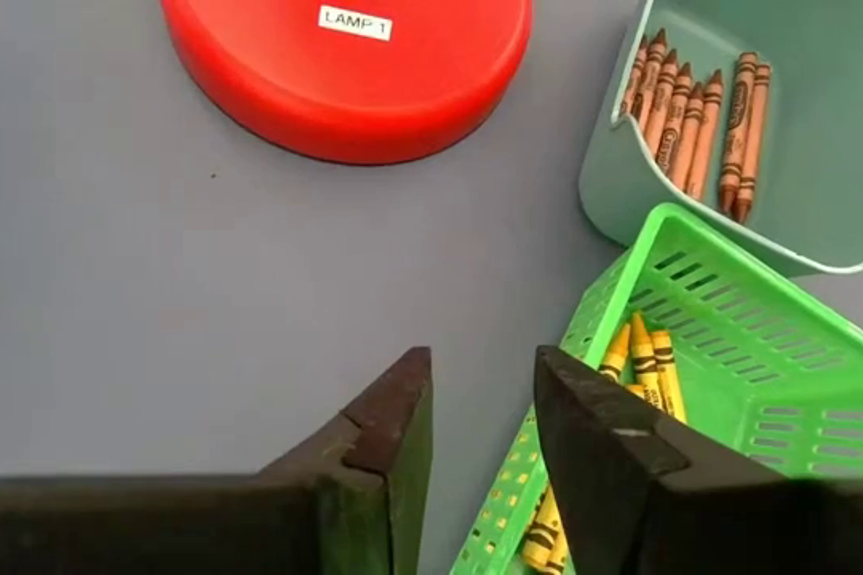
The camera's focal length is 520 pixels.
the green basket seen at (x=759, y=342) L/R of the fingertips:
Right.
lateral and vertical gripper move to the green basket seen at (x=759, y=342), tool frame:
Right: 109 mm, then down: 31 mm.
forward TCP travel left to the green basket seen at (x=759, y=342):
79 mm.
